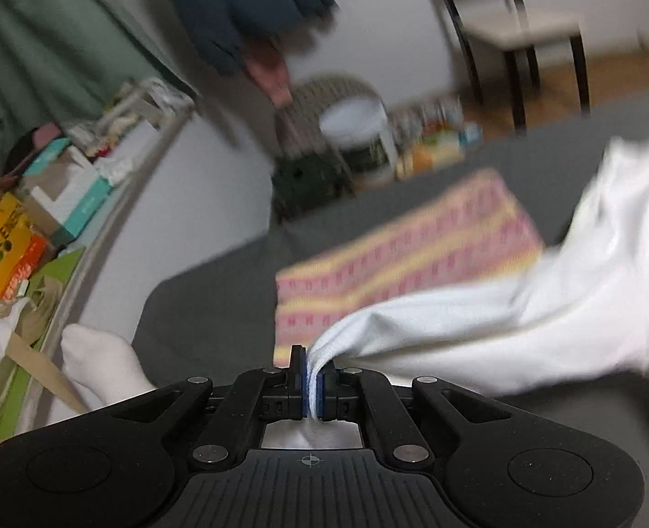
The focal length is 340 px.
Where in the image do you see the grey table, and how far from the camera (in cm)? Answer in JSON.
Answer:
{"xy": [219, 303], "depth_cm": 47.2}

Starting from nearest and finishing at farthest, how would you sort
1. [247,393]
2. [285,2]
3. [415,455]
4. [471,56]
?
[415,455]
[247,393]
[285,2]
[471,56]

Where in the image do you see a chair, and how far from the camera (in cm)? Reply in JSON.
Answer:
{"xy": [521, 24], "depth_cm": 81.9}

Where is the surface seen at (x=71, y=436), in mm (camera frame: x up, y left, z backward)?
(-37, 55, -52)

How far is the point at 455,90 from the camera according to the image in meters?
1.359

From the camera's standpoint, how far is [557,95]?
1132mm

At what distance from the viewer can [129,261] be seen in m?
0.597

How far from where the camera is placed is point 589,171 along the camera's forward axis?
317mm

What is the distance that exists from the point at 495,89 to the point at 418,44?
0.432 meters

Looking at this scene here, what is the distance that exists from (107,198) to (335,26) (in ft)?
3.554

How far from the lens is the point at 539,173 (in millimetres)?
353

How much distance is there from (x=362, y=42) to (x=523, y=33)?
0.658 metres

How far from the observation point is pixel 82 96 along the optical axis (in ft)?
2.517

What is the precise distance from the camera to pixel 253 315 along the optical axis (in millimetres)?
424

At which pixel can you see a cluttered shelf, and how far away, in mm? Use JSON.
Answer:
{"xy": [27, 211], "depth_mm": 495}

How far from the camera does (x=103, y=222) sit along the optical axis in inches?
21.83

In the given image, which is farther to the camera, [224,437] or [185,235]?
[185,235]

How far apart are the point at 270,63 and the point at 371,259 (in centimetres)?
99.3

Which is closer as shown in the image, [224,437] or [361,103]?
[224,437]

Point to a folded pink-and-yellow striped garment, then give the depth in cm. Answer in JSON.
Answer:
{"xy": [407, 257], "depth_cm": 30.6}

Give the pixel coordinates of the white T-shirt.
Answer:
(470, 321)

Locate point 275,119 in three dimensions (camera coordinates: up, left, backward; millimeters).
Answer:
(601, 200, -1332)
